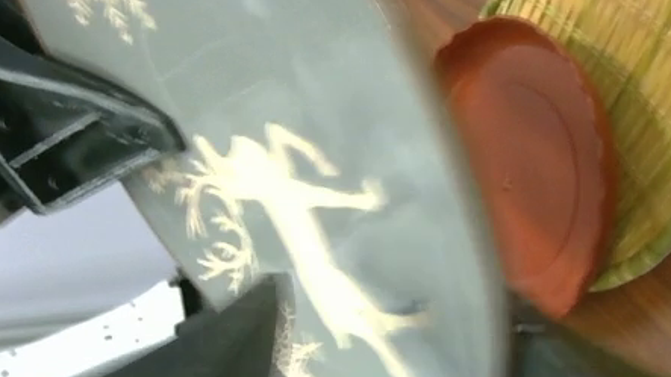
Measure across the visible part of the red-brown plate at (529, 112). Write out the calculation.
Physical size ≈ 14.3 cm
Opposite edges: (496, 16), (586, 286)
Size in pixels = √((586 - 496)² + (286 - 16)²) = 285 px
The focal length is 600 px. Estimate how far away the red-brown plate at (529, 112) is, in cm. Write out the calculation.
Depth = focal length × physical size / size in pixels = 600 × 14.3 / 285 = 30.1 cm
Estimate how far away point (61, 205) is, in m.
0.241
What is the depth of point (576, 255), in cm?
28.3
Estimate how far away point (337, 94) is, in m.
0.116
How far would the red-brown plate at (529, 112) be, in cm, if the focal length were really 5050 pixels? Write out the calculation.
Depth = focal length × physical size / size in pixels = 5050 × 14.3 / 285 = 253.4 cm
